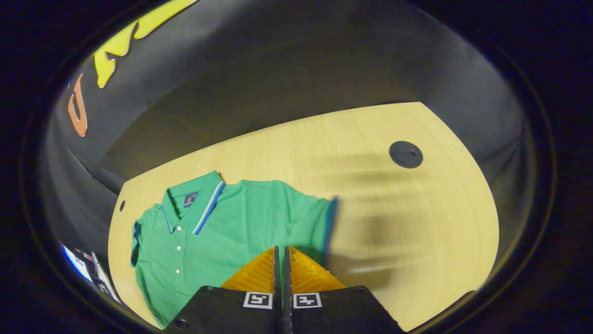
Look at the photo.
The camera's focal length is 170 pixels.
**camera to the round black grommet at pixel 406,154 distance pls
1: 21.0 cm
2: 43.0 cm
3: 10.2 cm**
1

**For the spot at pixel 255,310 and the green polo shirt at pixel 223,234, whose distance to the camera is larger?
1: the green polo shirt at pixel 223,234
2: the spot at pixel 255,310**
1

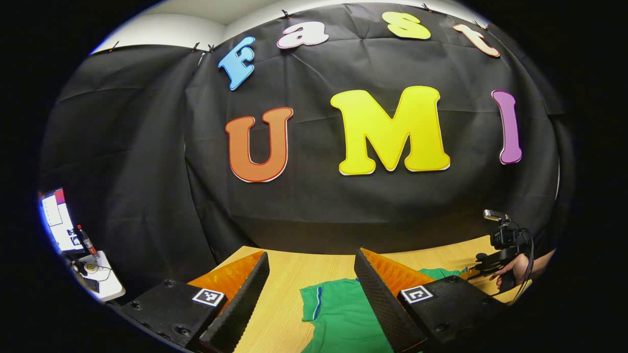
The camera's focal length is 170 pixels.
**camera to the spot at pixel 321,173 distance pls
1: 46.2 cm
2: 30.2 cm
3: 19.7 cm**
1

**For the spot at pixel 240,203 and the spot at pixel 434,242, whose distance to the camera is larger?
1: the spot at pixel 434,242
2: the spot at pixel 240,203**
2

